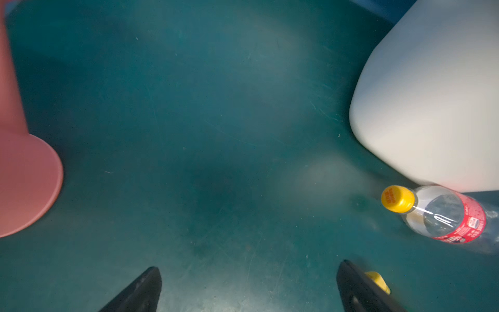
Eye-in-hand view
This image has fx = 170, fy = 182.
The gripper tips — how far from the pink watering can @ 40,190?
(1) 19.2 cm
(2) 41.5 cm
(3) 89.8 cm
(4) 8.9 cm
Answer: (1)
